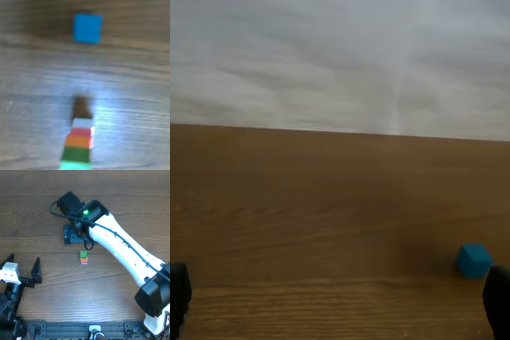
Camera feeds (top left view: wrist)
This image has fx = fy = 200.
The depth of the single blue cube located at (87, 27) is 7.9 inches.
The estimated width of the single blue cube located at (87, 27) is 1.1 inches.
